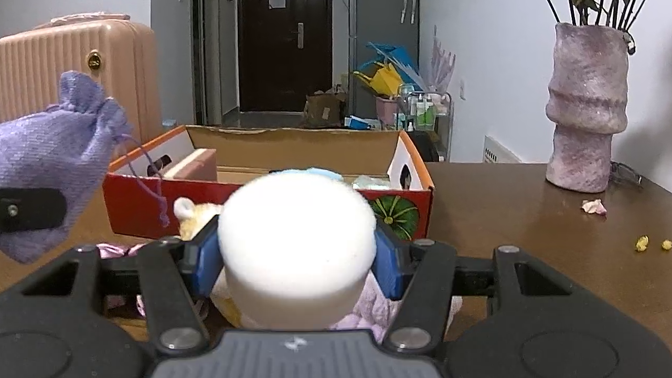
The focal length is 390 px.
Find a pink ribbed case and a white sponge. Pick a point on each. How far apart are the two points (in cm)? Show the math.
Pink ribbed case: pixel (114, 50), depth ≈ 51.3 cm
White sponge: pixel (295, 234), depth ≈ 11.9 cm
Offset across the image ≈ 30.4 cm
Depth offset = 51.3 − 11.9 = 39.4 cm
Distance = √(offset across the image² + depth offset²) = √(30.4² + 39.4²) = 49.8 cm
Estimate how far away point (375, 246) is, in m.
0.124
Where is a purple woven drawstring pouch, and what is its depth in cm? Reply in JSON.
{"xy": [61, 147], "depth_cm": 17.5}
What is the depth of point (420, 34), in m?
2.830
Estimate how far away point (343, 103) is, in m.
4.298
